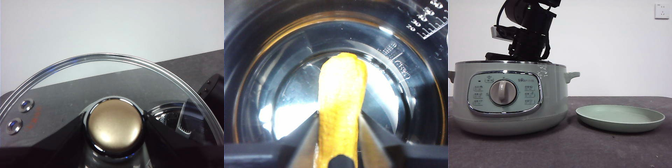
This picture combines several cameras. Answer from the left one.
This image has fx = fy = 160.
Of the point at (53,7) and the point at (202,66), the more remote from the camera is the point at (202,66).
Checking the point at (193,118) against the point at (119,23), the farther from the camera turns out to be the point at (119,23).
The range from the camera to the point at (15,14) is 25.9 in.
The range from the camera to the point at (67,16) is 27.1 in.
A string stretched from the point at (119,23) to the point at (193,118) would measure 25.4 in.
